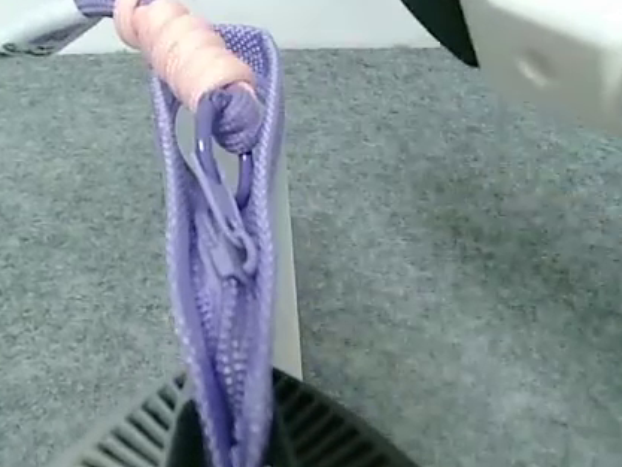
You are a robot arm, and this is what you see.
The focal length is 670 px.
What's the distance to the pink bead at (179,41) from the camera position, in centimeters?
About 14.0 centimeters.

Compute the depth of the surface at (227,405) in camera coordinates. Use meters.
It's about 0.116 meters away.

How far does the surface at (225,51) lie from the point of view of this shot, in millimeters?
Its depth is about 139 millimeters.

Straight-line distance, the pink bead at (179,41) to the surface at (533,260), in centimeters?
Best guess: 32.2 centimeters.

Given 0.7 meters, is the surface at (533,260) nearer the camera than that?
Yep.

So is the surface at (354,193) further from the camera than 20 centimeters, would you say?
Yep.

